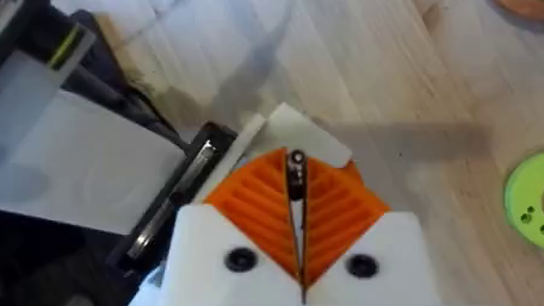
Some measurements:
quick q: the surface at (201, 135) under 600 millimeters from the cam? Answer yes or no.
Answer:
Yes.
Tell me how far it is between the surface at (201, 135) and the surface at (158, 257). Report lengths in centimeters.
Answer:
~7.6 centimeters.
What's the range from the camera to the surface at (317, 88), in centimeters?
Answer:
~42.2 centimeters.
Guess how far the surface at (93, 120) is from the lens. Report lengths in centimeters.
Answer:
~19.6 centimeters.
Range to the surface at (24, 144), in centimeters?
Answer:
~17.5 centimeters.
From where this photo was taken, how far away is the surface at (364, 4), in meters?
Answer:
~0.410 meters.
